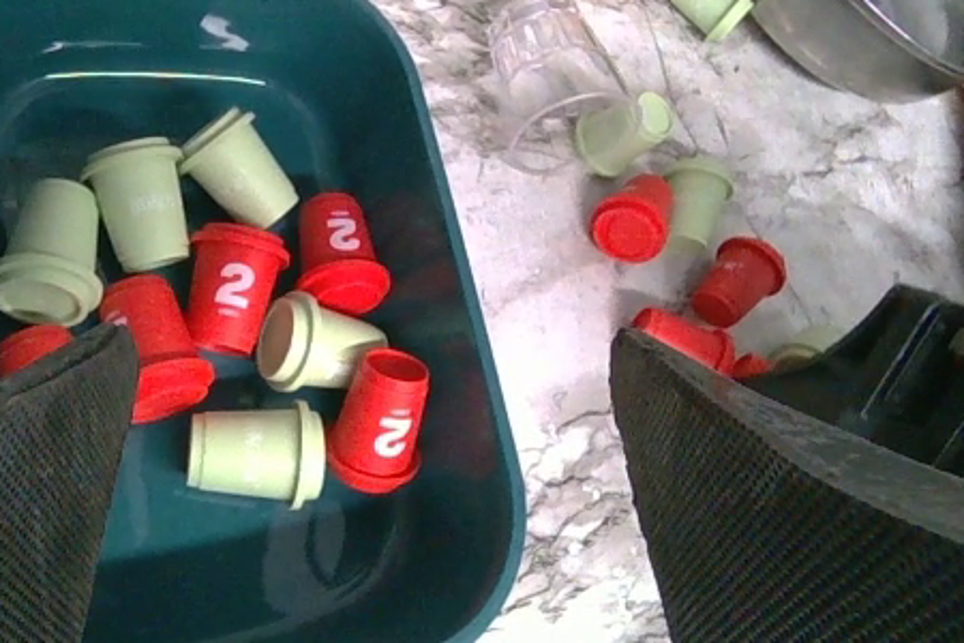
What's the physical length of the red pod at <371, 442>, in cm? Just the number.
5.0
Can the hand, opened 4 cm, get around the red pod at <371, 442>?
Yes
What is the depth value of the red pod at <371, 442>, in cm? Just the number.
28.7
